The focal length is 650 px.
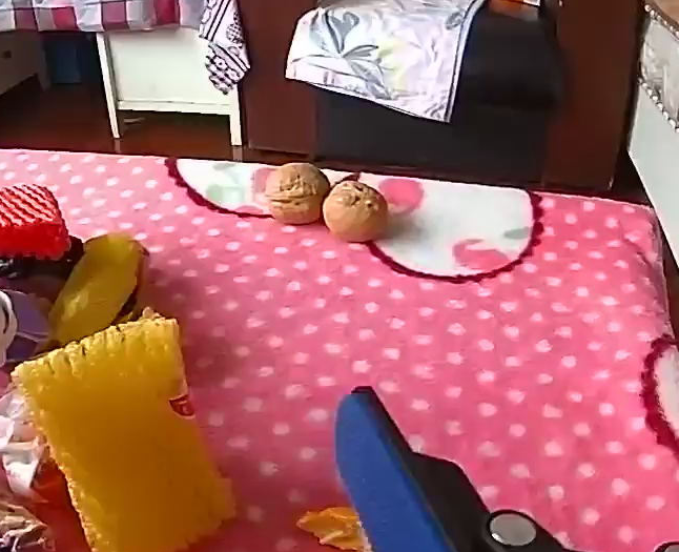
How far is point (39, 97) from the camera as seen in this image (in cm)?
201.1

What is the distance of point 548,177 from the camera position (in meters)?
1.45

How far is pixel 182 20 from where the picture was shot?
4.749 ft

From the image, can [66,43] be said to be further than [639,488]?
Yes

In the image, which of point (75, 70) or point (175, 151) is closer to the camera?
point (175, 151)

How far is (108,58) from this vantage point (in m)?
1.58

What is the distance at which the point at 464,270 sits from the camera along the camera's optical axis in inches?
13.90

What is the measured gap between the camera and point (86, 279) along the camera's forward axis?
11.57 inches

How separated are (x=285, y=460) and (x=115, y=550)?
3.19 inches

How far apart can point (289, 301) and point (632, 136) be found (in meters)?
1.30

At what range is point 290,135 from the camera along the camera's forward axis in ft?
5.04

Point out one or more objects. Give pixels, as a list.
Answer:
- yellow foam net (121, 440)
- pink polka-dot blanket (351, 377)

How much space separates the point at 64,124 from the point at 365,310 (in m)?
1.76

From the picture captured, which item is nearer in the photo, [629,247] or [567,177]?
[629,247]

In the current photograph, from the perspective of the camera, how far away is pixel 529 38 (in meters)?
1.31

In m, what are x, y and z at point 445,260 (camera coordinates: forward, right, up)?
(0.361, 0.060, 0.008)

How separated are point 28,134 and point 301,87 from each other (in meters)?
0.89

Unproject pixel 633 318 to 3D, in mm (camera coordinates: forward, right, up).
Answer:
(309, 153, -23)
